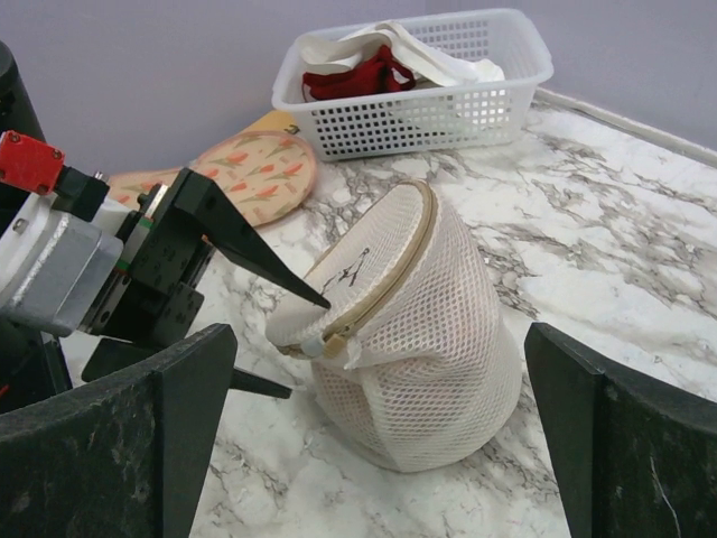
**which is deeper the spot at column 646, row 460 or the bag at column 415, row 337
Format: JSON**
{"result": "bag at column 415, row 337"}

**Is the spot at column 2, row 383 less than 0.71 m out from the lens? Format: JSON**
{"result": true}

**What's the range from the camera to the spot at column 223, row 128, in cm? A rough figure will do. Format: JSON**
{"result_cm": 80}

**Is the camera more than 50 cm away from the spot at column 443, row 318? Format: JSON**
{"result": false}

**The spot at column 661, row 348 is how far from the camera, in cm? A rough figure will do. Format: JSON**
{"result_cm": 39}

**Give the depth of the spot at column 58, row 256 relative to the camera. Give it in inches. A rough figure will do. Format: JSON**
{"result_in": 7}

